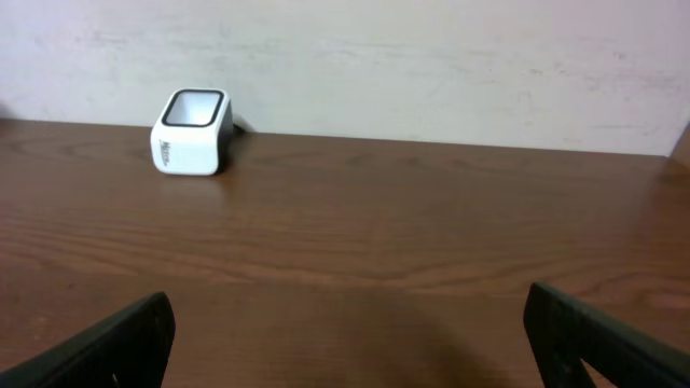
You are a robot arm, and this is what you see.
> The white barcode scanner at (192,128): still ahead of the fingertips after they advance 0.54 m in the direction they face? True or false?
false
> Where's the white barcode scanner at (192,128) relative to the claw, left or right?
left
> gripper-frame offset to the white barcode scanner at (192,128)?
0.199 m to the left; 0.042 m down; 0.377 m forward
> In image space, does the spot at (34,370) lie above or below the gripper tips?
below
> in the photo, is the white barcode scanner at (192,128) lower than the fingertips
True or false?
false
